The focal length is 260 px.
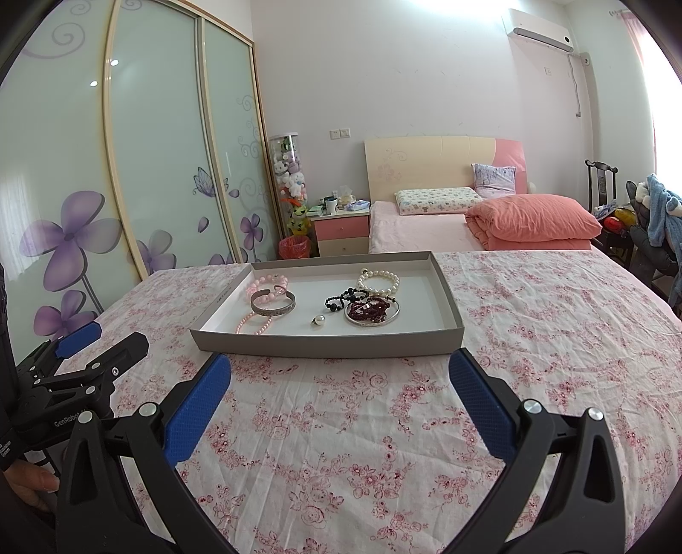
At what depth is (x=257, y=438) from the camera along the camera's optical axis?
19.2 centimetres

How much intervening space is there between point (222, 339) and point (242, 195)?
5.787 ft

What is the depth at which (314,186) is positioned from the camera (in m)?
2.299

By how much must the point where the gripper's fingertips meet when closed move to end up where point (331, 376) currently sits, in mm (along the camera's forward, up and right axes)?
(126, -65, -10)

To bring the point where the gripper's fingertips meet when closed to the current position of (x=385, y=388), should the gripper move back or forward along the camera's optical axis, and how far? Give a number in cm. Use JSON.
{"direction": "forward", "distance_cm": 10.2}

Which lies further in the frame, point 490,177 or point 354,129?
point 354,129

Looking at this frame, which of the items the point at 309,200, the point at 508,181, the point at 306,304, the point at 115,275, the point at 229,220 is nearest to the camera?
the point at 306,304

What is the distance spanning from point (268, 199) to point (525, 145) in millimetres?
2494

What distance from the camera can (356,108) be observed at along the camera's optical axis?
6.337 ft

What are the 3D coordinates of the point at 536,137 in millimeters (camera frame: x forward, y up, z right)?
(1728, 1329, 1872)

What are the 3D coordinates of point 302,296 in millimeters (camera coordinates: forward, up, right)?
(406, -30, -59)

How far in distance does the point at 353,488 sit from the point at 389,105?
240.8 centimetres

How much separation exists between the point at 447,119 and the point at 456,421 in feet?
7.819

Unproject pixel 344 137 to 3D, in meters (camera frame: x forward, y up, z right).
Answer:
(2.065, 1.211, 0.032)

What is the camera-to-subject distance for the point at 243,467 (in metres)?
0.165

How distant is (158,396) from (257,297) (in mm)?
220

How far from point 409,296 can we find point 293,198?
200.5cm

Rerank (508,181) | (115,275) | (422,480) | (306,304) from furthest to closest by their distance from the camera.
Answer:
(508,181) > (115,275) > (306,304) > (422,480)

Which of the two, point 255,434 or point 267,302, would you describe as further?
point 267,302

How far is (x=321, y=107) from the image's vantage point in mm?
1958

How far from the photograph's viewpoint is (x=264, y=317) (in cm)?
36.6

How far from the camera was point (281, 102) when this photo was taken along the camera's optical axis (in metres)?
1.962

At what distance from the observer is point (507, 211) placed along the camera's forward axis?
1028 mm

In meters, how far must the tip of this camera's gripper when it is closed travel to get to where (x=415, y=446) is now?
0.121

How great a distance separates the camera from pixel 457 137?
6.112 ft

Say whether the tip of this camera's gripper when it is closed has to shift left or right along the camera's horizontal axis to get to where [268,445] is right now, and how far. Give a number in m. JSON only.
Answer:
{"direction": "left", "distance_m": 0.063}

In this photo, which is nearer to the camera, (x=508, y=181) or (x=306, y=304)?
(x=306, y=304)
